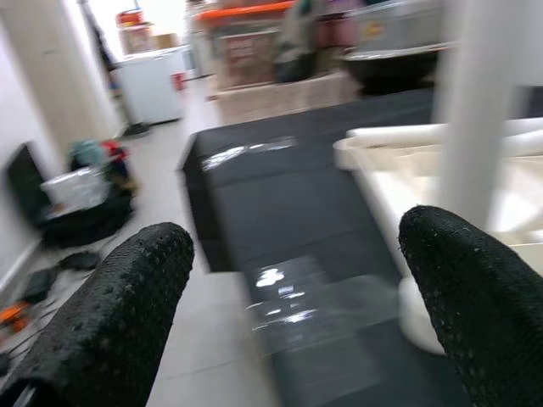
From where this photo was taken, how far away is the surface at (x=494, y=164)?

The surface at (x=494, y=164) sits about 183 millimeters away.

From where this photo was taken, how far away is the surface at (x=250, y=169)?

The surface at (x=250, y=169) sits about 585 millimeters away.

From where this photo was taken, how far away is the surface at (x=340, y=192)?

The surface at (x=340, y=192) sits about 471 millimeters away.

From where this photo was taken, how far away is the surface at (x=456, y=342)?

The surface at (x=456, y=342) sits about 76 millimeters away.

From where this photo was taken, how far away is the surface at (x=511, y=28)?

The surface at (x=511, y=28) sits about 154 millimeters away.

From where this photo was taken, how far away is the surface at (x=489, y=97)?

The surface at (x=489, y=97) sits about 171 millimeters away.

